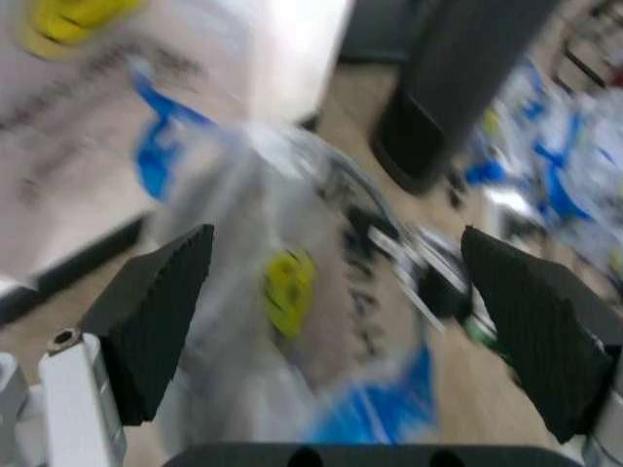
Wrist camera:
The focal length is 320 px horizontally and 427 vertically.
Question: how far away is the spot at pixel (x=514, y=391) from the camera in this shot
No need to be exact.
Answer: Estimated at 27 inches.

Question: Can you tell me which is farther away, the spot at pixel (x=347, y=146) or the spot at pixel (x=374, y=229)?
Answer: The spot at pixel (x=347, y=146) is further.

Question: Is the spot at pixel (x=87, y=292) more than 10 inches from where the picture was taken?
Answer: Yes

Question: Checking: how far is the spot at pixel (x=471, y=349) from my camera right now? No need to be exact.
Answer: It's 28 inches away.

Question: Length of the straight line joining the spot at pixel (x=347, y=146) and the spot at pixel (x=374, y=229)? No need to be exact.
Answer: approx 24 inches

Question: Estimate, in the real 3D scene, the distance from the spot at pixel (x=471, y=349) to the spot at pixel (x=514, y=391). No need to be exact.
Answer: Roughly 4 inches in a straight line.

